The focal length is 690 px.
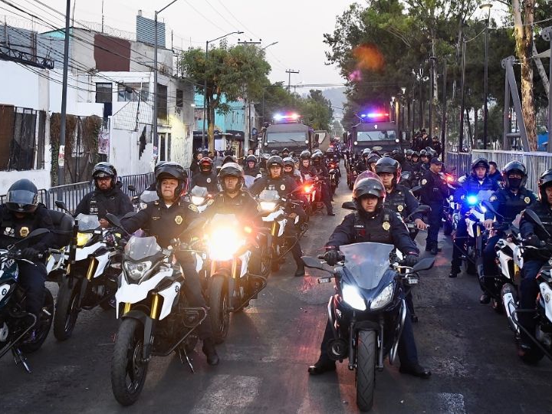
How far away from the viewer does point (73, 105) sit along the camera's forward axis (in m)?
33.0

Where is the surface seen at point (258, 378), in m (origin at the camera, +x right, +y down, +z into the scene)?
(-0.15, 1.45, 5.86)

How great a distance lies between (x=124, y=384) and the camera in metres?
5.02

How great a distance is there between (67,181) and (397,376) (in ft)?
75.0

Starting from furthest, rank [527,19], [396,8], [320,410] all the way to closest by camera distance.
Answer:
[396,8] > [527,19] > [320,410]

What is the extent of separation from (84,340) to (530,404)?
168 inches

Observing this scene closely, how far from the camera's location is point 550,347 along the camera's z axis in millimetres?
5658

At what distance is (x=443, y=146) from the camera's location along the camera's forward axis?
36.5m

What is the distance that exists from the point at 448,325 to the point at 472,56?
3815 centimetres

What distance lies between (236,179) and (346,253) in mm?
3169

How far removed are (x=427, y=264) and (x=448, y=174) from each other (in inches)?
424

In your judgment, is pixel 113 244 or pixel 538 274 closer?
pixel 538 274

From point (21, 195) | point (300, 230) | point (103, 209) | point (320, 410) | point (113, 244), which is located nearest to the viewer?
point (320, 410)

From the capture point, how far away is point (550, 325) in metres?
5.61

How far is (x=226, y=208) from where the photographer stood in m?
8.24

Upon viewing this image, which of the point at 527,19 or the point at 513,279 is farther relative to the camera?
the point at 527,19

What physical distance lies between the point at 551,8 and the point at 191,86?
27.4m

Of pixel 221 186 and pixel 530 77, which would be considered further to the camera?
pixel 530 77

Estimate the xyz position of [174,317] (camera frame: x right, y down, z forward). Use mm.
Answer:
(-844, 914, 5742)

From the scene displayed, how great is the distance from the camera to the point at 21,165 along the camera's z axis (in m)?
23.3

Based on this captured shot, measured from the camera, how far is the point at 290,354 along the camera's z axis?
653 centimetres

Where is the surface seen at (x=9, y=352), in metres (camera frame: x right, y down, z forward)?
(-2.54, 1.38, 6.59)

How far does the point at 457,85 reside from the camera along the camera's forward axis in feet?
178
